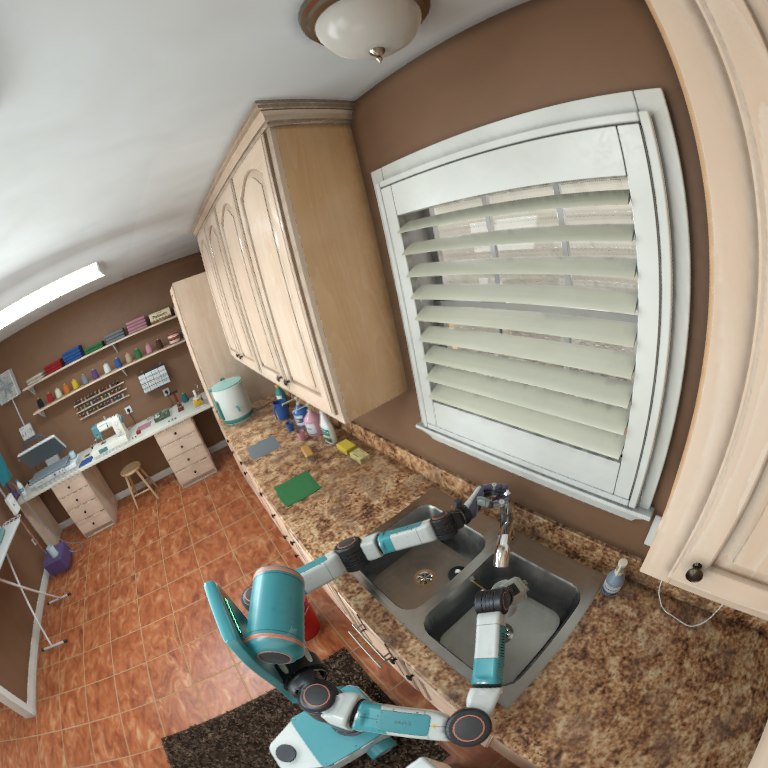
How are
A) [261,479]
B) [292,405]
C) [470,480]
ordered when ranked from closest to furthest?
1. [470,480]
2. [261,479]
3. [292,405]

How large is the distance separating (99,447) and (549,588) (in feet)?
13.380

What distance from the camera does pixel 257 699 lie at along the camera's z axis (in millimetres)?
1206

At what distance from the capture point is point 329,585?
1.347m

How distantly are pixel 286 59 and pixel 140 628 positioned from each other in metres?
3.275

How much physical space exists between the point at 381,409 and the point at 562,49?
1.506 metres

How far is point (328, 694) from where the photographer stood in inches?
20.83

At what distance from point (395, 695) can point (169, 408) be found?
378.0cm

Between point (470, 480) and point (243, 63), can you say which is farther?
point (470, 480)

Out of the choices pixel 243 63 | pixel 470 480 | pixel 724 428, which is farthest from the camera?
pixel 470 480

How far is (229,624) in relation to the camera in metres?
0.527

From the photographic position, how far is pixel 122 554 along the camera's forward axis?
2366 mm

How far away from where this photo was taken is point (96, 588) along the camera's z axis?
192.6 centimetres

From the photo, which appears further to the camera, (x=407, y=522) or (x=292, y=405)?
(x=292, y=405)

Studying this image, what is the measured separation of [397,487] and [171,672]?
202.1 cm

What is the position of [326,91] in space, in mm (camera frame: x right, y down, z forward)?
(-178, -904, 762)

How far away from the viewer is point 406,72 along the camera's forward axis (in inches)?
26.74

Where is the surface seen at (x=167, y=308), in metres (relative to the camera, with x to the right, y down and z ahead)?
(-2.435, -0.849, 3.211)

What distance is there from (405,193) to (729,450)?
3.122 feet

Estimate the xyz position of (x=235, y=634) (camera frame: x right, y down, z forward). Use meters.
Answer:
(-0.300, 0.506, 0.507)

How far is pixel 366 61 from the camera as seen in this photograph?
62.1 cm

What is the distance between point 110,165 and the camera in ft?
2.206

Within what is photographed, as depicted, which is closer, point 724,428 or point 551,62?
point 724,428
